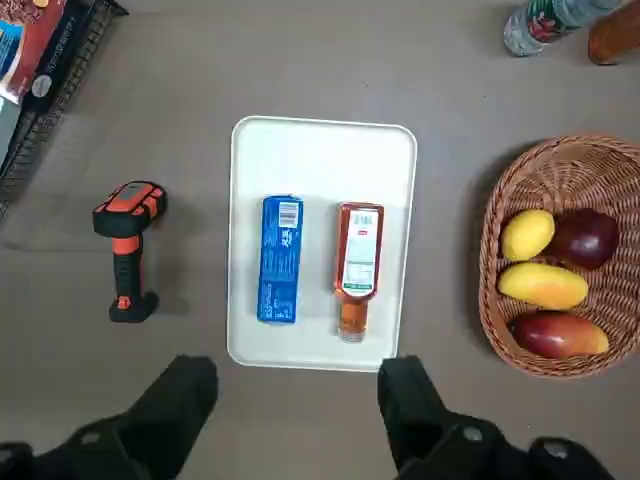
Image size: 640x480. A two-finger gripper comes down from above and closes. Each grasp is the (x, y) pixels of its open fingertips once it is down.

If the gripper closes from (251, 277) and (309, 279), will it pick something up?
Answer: Yes

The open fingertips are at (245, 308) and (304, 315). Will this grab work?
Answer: No

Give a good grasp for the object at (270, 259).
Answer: [[256, 255], [307, 260]]

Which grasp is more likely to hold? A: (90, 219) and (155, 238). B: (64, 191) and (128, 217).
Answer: A

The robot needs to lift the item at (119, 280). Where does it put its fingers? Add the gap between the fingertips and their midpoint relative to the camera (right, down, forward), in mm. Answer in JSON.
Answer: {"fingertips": [[100, 248], [157, 252]], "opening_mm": 77, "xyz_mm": [-264, 9, 522]}

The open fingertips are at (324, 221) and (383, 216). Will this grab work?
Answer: No

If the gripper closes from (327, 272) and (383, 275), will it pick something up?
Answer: Yes

